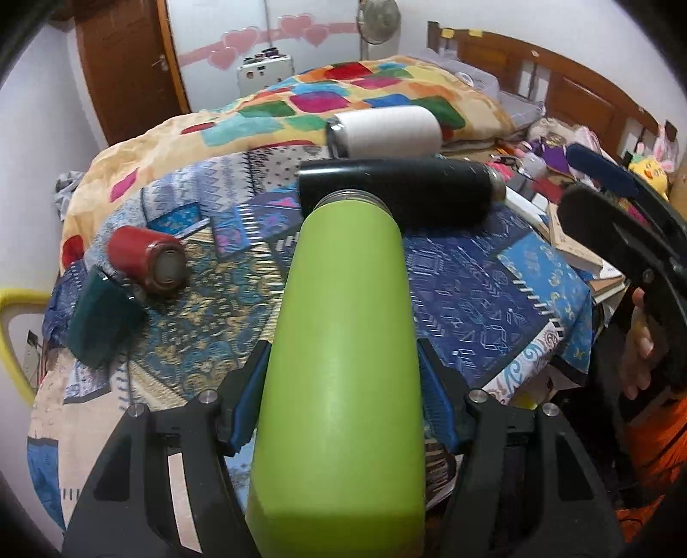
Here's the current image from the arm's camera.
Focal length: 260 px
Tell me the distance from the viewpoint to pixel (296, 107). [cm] The camera is 61.1 cm from pixel (296, 107).
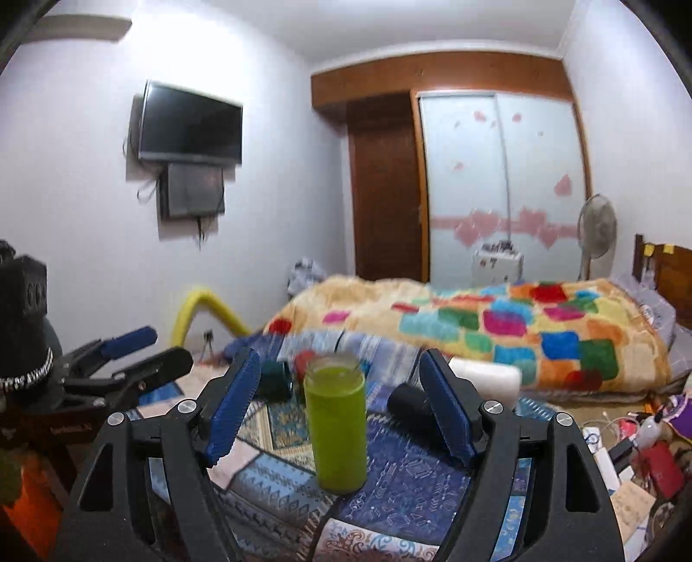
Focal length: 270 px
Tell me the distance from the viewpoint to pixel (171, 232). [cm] The camera is 118.6 cm from pixel (171, 232).
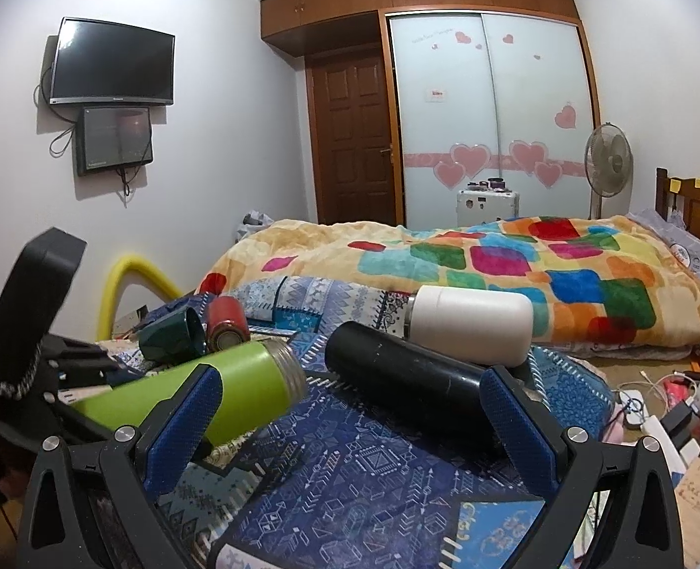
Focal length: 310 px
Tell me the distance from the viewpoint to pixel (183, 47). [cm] The camera is 120.6 cm from pixel (183, 47).
